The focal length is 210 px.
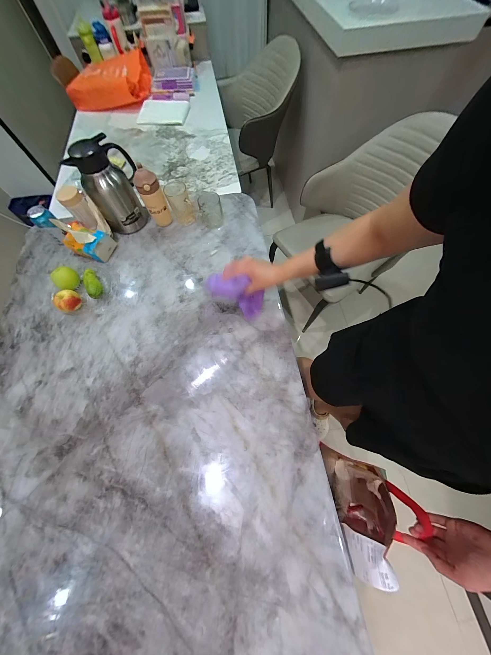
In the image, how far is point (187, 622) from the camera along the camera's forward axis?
410 mm

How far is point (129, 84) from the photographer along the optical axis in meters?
1.12

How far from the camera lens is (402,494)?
1.575 ft

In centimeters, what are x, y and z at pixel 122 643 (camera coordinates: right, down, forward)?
(-23.5, 60.5, 40.1)

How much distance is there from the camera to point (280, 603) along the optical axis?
413 mm

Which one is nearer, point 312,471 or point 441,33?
point 312,471

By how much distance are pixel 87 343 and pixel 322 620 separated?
2.773 feet

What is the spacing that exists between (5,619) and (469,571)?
0.86 m

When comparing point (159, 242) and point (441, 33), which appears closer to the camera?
point (159, 242)

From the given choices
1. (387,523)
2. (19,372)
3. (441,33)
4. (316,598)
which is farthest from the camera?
(441,33)

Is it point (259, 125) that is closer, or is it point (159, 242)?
point (159, 242)

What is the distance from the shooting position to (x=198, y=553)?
447 mm

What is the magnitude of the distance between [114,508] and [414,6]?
235.7cm

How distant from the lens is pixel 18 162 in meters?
1.38

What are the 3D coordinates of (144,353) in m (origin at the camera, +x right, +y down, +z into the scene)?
(-0.297, 0.078, 0.617)

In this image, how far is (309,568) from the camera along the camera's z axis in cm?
43.2

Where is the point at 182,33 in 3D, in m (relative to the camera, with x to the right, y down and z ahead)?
(-0.374, -1.734, 1.235)

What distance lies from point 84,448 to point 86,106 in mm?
1744

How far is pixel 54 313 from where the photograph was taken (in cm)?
67.6

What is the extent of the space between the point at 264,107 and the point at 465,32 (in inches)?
43.72

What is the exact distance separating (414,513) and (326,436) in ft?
2.58

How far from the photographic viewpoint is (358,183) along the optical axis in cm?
114.6

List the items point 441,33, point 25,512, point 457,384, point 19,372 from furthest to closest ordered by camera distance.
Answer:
point 441,33
point 19,372
point 25,512
point 457,384
